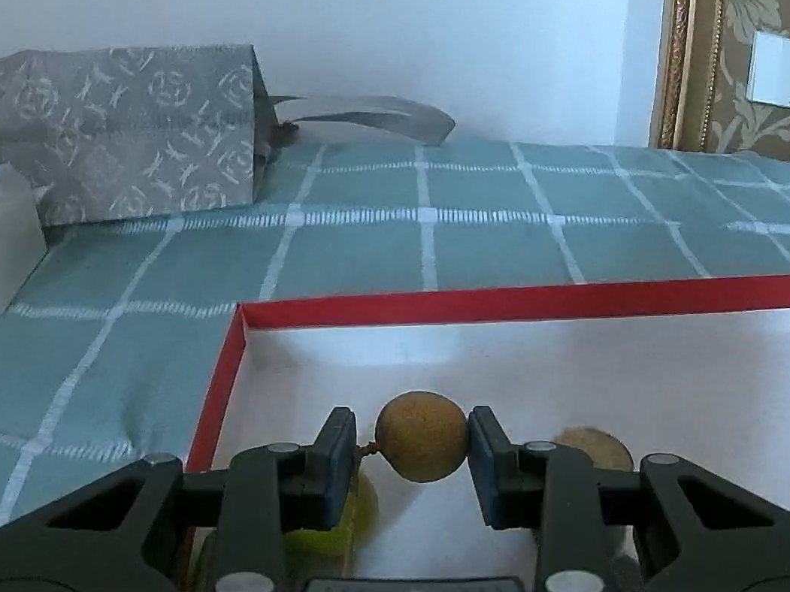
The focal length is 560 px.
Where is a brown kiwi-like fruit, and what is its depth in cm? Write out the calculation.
Location: (422, 439)
Edges: (422, 391), (422, 482)
Size in pixels = 482 - 391 = 91 px
Actual size ≈ 2.5 cm
Depth = focal length * actual size / size in pixels = 560 * 2.5 / 91 = 15.4 cm
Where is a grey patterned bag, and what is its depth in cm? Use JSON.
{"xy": [122, 131], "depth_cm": 36.8}
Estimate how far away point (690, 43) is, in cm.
54.5
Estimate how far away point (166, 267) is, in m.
0.334
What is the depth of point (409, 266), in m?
0.338
